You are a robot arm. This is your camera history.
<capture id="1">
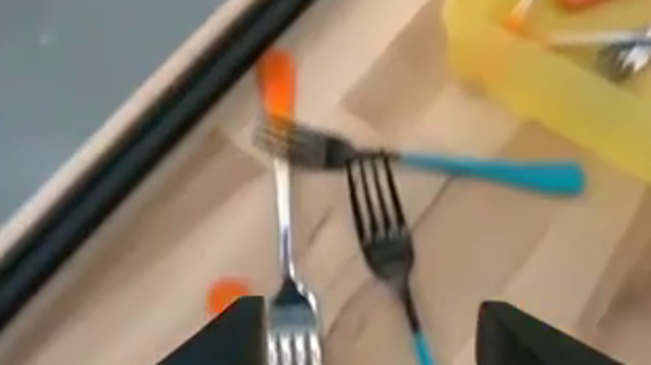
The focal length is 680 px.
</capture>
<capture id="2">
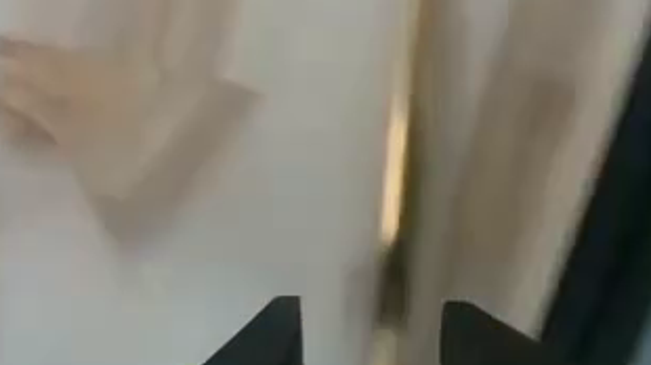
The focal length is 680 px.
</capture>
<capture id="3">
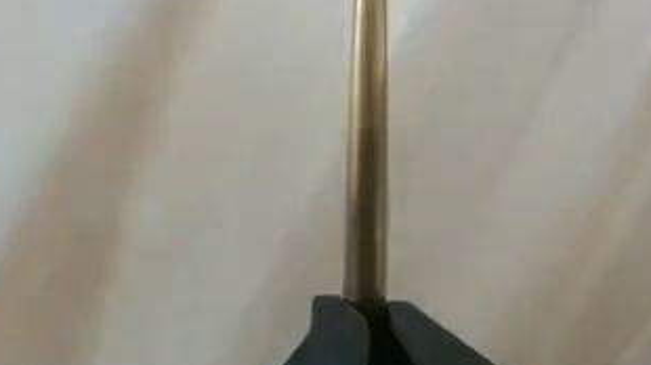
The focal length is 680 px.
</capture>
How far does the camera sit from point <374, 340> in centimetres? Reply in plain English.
9.2 cm or so.
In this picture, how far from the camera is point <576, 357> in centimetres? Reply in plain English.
I'd say 13.7 cm.
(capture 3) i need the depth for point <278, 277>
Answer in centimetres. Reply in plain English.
Maybe 13.1 cm.
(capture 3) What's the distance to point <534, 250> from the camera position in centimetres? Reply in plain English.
Roughly 13.4 cm.
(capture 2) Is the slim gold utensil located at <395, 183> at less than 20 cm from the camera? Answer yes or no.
yes
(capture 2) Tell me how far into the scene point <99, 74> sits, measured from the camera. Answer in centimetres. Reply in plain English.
Maybe 10.3 cm.
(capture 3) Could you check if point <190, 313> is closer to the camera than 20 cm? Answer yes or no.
yes
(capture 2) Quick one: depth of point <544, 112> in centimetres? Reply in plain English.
It's about 11.2 cm away.
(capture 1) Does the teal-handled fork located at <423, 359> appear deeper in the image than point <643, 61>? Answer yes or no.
no
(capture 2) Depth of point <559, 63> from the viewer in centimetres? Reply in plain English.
Estimated at 11.0 cm.
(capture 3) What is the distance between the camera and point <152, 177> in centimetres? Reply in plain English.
Point <152, 177> sits about 12.7 cm away.
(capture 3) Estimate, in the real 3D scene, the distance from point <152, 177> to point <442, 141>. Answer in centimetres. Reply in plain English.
Looks like 5.5 cm.
